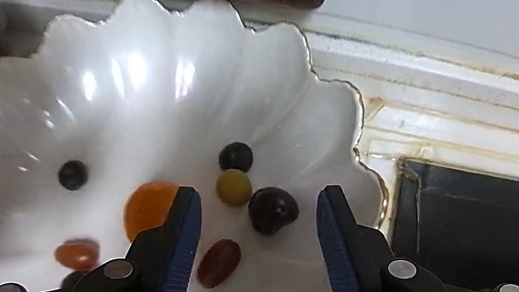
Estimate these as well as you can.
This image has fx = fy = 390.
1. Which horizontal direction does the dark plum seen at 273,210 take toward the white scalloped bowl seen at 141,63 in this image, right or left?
left
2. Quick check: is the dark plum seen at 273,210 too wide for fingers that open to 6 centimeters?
no
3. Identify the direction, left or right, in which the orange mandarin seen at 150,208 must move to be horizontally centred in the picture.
right
